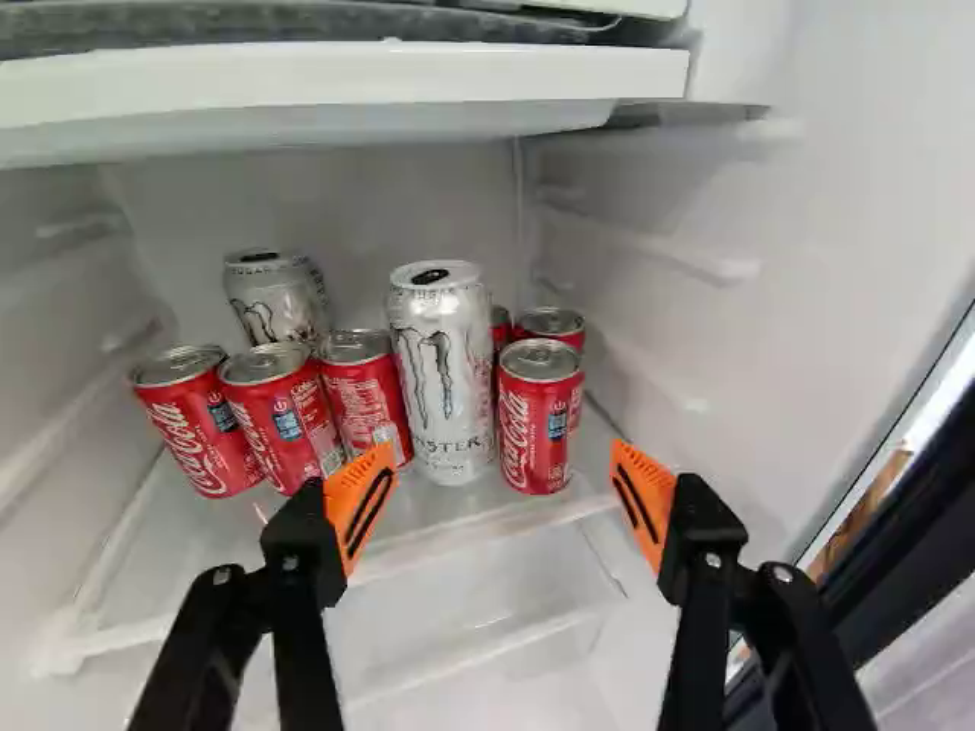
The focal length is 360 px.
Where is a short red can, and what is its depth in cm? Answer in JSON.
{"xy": [540, 384], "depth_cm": 21.7}
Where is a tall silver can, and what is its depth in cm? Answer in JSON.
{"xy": [437, 305], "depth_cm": 20.5}
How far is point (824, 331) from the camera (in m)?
0.15
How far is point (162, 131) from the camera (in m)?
0.12
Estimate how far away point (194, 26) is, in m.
0.10
